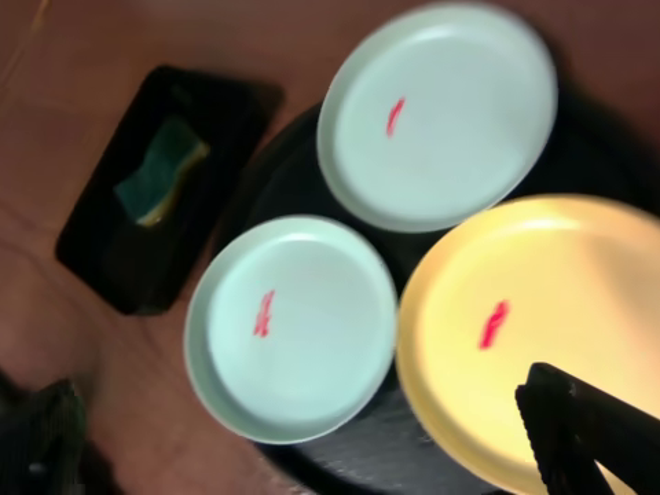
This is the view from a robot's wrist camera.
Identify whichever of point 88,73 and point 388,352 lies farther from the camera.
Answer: point 88,73
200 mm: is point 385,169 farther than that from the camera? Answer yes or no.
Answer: Yes.
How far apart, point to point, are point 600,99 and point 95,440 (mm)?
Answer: 554
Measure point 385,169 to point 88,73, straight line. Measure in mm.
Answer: 544
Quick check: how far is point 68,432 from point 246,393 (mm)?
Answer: 298
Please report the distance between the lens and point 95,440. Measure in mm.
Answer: 449
